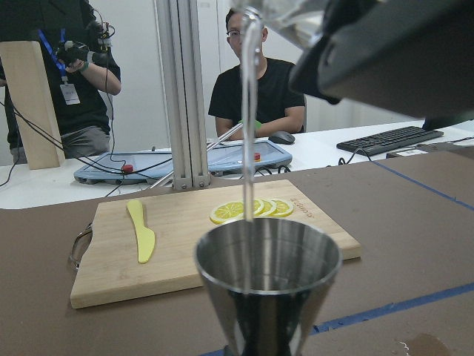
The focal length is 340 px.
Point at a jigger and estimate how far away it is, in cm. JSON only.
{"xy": [267, 277], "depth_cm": 14.2}
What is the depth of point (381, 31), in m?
0.076
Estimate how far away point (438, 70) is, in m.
0.072
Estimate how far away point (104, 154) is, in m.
1.155
